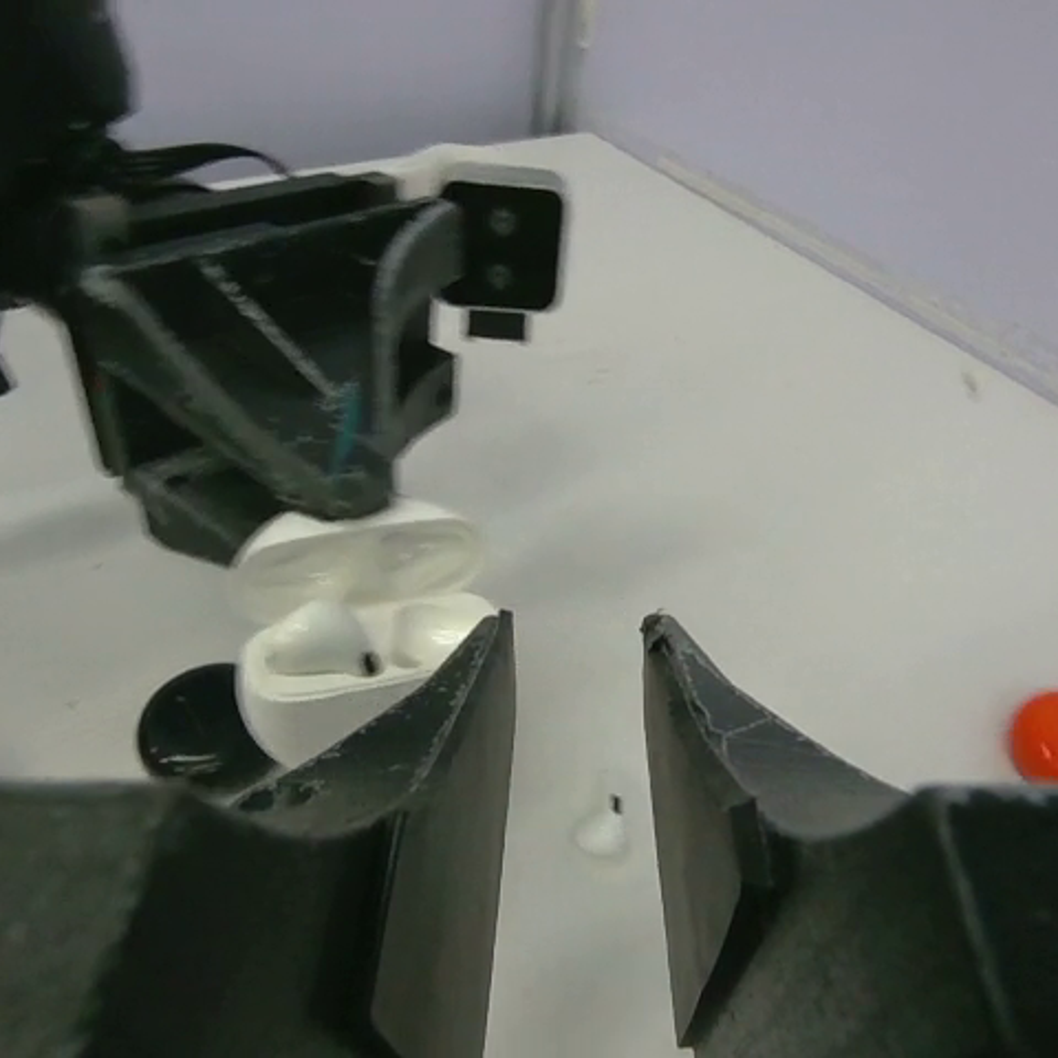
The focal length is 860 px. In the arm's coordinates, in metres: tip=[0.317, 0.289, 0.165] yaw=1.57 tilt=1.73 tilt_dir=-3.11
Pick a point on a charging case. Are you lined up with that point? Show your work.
Charging case: at (402, 563)
Spot straight below the gripper: (502, 983)
Gap right in the image ≈ -0.033 m
Gap up in the image ≈ 0.015 m
Image right, in the arm's axes = (cos(yaw), sin(yaw)) = (cos(1.57), sin(1.57)) = (0.001, 1.000)
Image up, in the arm's axes = (-sin(yaw), cos(yaw)) = (-1.000, 0.001)
Move = gap right × image right + gap up × image up = -0.033 × (0.001, 1.000) + 0.015 × (-1.000, 0.001) = (-0.015, -0.033) m
Target = tip + move = (0.317, 0.289) + (-0.015, -0.033) = (0.302, 0.256) m
Distance to move = √((-0.015)² + (-0.033)²) = 0.036 m
Lined up (within 0.02 m)? 0.036 ≥ 0.02, so no
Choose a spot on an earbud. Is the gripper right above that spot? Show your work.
Earbud: at (318, 640)
Spot straight below the gripper: (502, 983)
Gap right in the image ≈ -0.044 m
Gap up in the image ≈ -0.004 m
Image right, in the arm's axes = (cos(yaw), sin(yaw)) = (cos(1.57), sin(1.57)) = (0.001, 1.000)
Image up, in the arm's axes = (-sin(yaw), cos(yaw)) = (-1.000, 0.001)
Move = gap right × image right + gap up × image up = -0.044 × (0.001, 1.000) + (-0.004) × (-1.000, 0.001) = (0.004, -0.044) m
Target = tip + move = (0.317, 0.289) + (0.004, -0.044) = (0.321, 0.245) m
Distance to move = √(0.004² + (-0.044)²) = 0.044 m
Lined up (within 0.02 m)? 0.044 ≥ 0.02, so no
